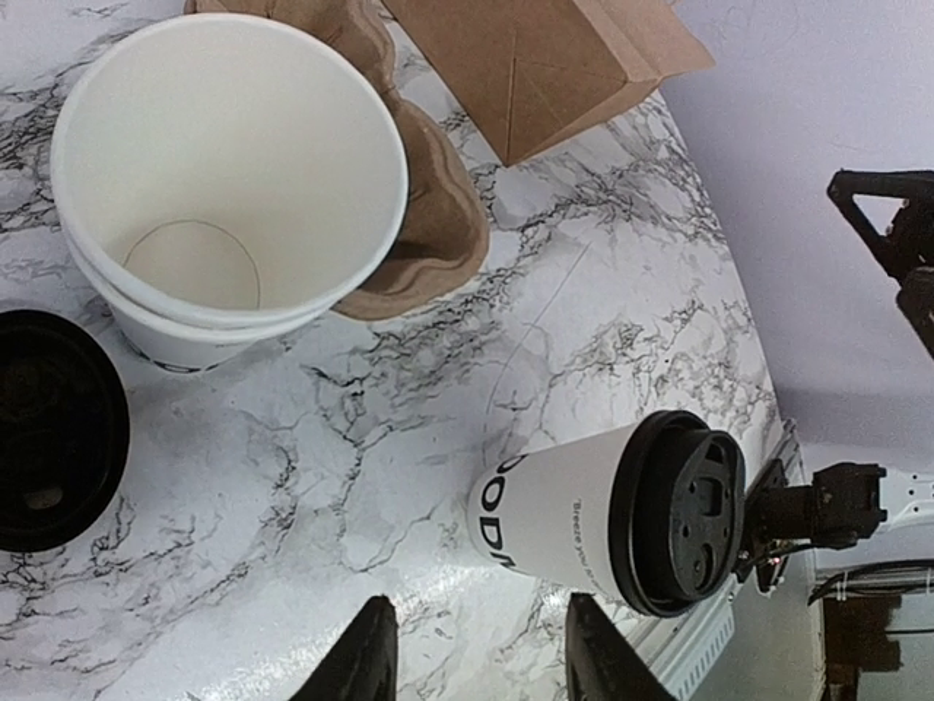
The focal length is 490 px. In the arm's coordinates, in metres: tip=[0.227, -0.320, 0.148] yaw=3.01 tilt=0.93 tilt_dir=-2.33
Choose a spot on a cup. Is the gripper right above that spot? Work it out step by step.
Cup: pixel (578, 514)
Going straight down, the gripper lands at: (288, 549)
Error right in the image ≈ 0.087 m
Error up in the image ≈ 0.018 m
Image right, in the arm's axes = (cos(yaw), sin(yaw)) = (cos(3.01), sin(3.01)) = (-0.991, 0.131)
Image up, in the arm's axes = (-sin(yaw), cos(yaw)) = (-0.131, -0.991)
Move = error right × image right + error up × image up = 0.087 × (-0.991, 0.131) + 0.018 × (-0.131, -0.991) = (-0.089, -0.006) m
New position = tip + move = (0.227, -0.320) + (-0.089, -0.006) = (0.138, -0.326) m
Distance to move = √((-0.089)² + (-0.006)²) = 0.089 m
Lined up (within 0.02 m)? 0.089 ≥ 0.02, so no
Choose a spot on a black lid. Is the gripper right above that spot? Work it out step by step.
Black lid: pixel (63, 400)
Going straight down, the gripper lands at: (288, 549)
Error right in the image ≈ -0.103 m
Error up in the image ≈ 0.052 m
Image right, in the arm's axes = (cos(yaw), sin(yaw)) = (cos(3.01), sin(3.01)) = (-0.991, 0.131)
Image up, in the arm's axes = (-sin(yaw), cos(yaw)) = (-0.131, -0.991)
Move = error right × image right + error up × image up = -0.103 × (-0.991, 0.131) + 0.052 × (-0.131, -0.991) = (0.095, -0.065) m
New position = tip + move = (0.227, -0.320) + (0.095, -0.065) = (0.322, -0.385) m
Distance to move = √(0.095² + (-0.065)²) = 0.115 m
Lined up (within 0.02 m)? 0.115 ≥ 0.02, so no
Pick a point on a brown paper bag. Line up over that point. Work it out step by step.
Brown paper bag: pixel (540, 72)
Going straight down, the gripper lands at: (288, 549)
Error right in the image ≈ 0.107 m
Error up in the image ≈ 0.283 m
Image right, in the arm's axes = (cos(yaw), sin(yaw)) = (cos(3.01), sin(3.01)) = (-0.991, 0.131)
Image up, in the arm's axes = (-sin(yaw), cos(yaw)) = (-0.131, -0.991)
Move = error right × image right + error up × image up = 0.107 × (-0.991, 0.131) + 0.283 × (-0.131, -0.991) = (-0.143, -0.266) m
New position = tip + move = (0.227, -0.320) + (-0.143, -0.266) = (0.084, -0.586) m
Distance to move = √((-0.143)² + (-0.266)²) = 0.302 m
Already lined up (within 0.02 m)? 0.302 ≥ 0.02, so no
